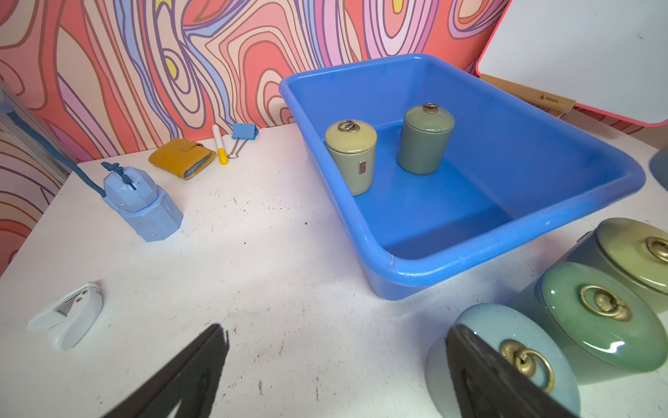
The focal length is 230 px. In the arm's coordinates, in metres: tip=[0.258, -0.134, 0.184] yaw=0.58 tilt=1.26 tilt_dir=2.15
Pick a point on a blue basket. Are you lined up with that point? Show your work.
Blue basket: pixel (525, 175)
Spot straight below the gripper: (338, 405)
Gap right in the picture ≈ 0.272 m
Gap up in the picture ≈ 0.232 m
Picture right, in the arm's axes = (cos(yaw), sin(yaw)) = (cos(0.58), sin(0.58)) = (0.836, 0.548)
Picture up, in the arm's axes = (-sin(yaw), cos(yaw)) = (-0.548, 0.836)
Move = gap right × picture right + gap up × picture up = 0.272 × (0.836, 0.548) + 0.232 × (-0.548, 0.836) = (0.100, 0.343) m
New position = tip + move = (0.258, -0.134) + (0.100, 0.343) = (0.358, 0.209) m
Distance to move = √(0.100² + 0.343²) = 0.357 m
Lined up (within 0.02 m)? 0.357 ≥ 0.02, so no
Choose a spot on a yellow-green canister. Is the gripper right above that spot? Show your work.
Yellow-green canister: pixel (351, 137)
Spot straight below the gripper: (338, 405)
Gap right in the picture ≈ 0.023 m
Gap up in the picture ≈ 0.270 m
Picture right, in the arm's axes = (cos(yaw), sin(yaw)) = (cos(0.58), sin(0.58)) = (0.836, 0.548)
Picture up, in the arm's axes = (-sin(yaw), cos(yaw)) = (-0.548, 0.836)
Move = gap right × picture right + gap up × picture up = 0.023 × (0.836, 0.548) + 0.270 × (-0.548, 0.836) = (-0.129, 0.238) m
New position = tip + move = (0.258, -0.134) + (-0.129, 0.238) = (0.129, 0.104) m
Distance to move = √((-0.129)² + 0.238²) = 0.271 m
Lined up (within 0.02 m)? 0.271 ≥ 0.02, so no
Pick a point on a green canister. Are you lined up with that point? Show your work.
Green canister: pixel (428, 126)
Spot straight below the gripper: (338, 405)
Gap right in the picture ≈ 0.144 m
Gap up in the picture ≈ 0.305 m
Picture right, in the arm's axes = (cos(yaw), sin(yaw)) = (cos(0.58), sin(0.58)) = (0.836, 0.548)
Picture up, in the arm's axes = (-sin(yaw), cos(yaw)) = (-0.548, 0.836)
Move = gap right × picture right + gap up × picture up = 0.144 × (0.836, 0.548) + 0.305 × (-0.548, 0.836) = (-0.047, 0.334) m
New position = tip + move = (0.258, -0.134) + (-0.047, 0.334) = (0.211, 0.200) m
Distance to move = √((-0.047)² + 0.334²) = 0.337 m
Lined up (within 0.02 m)? 0.337 ≥ 0.02, so no
